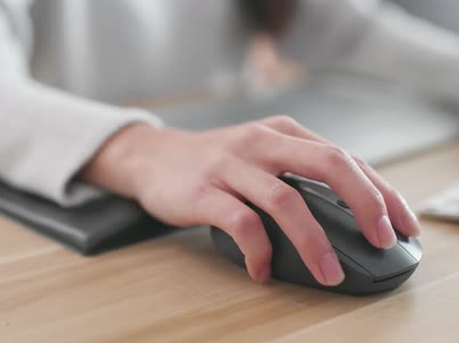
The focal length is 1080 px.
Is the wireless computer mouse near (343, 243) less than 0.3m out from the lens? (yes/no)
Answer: no
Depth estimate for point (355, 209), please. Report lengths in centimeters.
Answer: Roughly 50.0cm from the viewpoint.
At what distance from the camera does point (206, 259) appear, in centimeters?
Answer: 53.9cm from the camera.
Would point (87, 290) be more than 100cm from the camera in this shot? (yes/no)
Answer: no
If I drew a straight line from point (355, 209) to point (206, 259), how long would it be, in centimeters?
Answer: Looks like 8.3cm.
